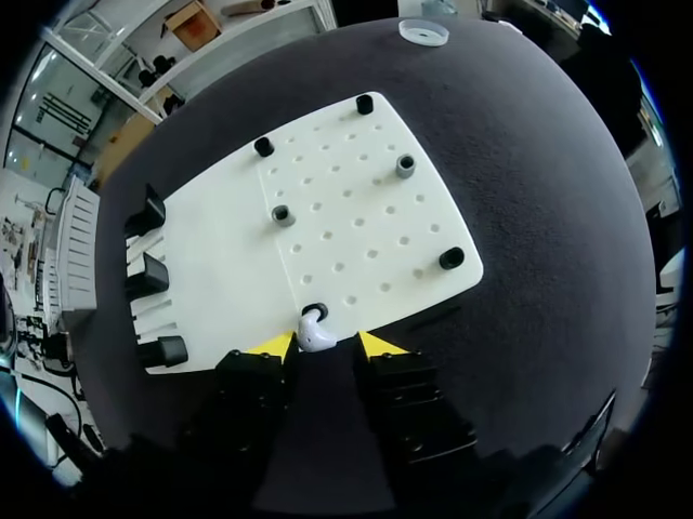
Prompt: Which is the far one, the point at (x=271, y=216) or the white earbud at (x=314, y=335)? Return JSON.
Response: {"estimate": "point at (x=271, y=216)"}

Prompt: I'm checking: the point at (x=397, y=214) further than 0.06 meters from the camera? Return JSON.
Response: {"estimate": true}

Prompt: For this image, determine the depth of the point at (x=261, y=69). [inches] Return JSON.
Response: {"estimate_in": 7.7}

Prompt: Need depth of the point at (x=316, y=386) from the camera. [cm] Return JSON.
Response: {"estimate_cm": 12.5}

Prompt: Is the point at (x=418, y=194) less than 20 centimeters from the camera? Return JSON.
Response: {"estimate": true}

